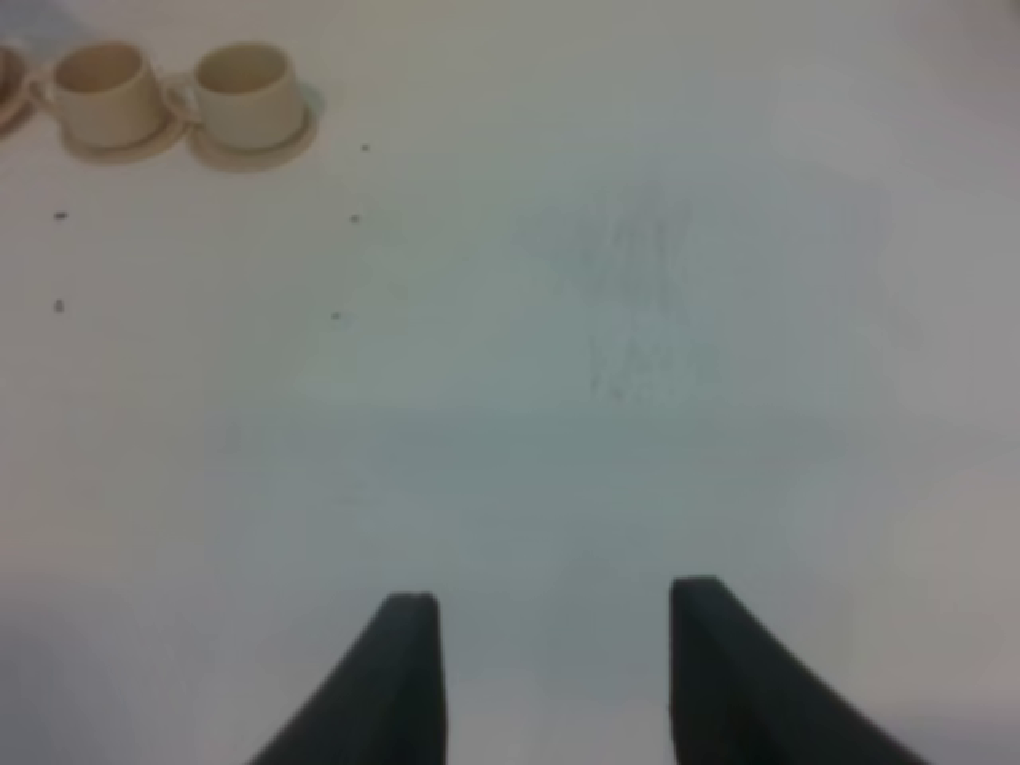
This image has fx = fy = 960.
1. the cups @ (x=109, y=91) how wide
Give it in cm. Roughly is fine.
Best guess: 5cm.
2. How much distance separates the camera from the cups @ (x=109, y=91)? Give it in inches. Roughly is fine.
19in, roughly.
